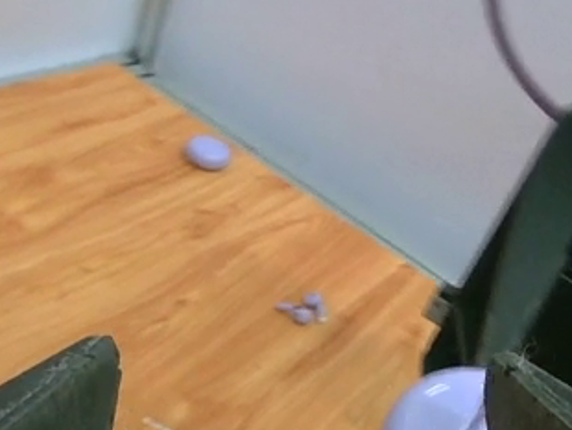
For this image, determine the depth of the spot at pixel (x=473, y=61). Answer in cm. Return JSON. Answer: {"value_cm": 79}
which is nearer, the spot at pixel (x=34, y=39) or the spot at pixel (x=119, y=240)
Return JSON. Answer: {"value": "spot at pixel (x=119, y=240)"}
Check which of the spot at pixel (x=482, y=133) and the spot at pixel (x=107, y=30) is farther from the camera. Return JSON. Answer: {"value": "spot at pixel (x=107, y=30)"}
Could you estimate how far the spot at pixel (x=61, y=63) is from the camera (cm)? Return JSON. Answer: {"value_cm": 90}
